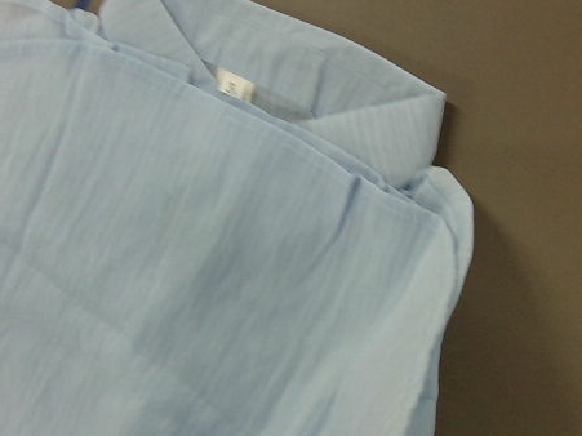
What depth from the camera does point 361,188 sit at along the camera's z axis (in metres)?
0.283

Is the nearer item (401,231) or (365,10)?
(401,231)

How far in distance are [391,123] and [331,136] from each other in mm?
31

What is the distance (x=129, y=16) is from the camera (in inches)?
13.74

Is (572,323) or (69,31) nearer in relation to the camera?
(572,323)

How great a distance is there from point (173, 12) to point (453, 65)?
0.528 ft

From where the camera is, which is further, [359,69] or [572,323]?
[359,69]

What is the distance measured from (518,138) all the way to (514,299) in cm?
7.7

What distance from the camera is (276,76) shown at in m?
0.313

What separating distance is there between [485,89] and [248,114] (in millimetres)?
120

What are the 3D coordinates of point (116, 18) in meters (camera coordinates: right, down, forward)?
(-0.101, -0.117, 0.352)

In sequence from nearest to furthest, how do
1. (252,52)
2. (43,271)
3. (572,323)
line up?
(572,323) < (252,52) < (43,271)

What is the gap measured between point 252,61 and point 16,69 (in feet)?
0.511

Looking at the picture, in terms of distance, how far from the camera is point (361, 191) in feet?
0.926

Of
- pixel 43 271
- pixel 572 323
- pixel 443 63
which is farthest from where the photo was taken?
pixel 43 271

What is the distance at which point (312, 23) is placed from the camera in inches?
12.45

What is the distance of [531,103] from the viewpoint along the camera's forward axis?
0.278m

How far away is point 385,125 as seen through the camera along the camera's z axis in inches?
11.39

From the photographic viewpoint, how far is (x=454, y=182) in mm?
278

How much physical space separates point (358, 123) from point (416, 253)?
0.233 ft

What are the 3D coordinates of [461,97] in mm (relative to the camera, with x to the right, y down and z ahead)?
(84, -60, 289)

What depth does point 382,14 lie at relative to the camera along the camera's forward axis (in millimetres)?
304

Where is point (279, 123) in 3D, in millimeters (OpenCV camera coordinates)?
(-6, -48, 302)
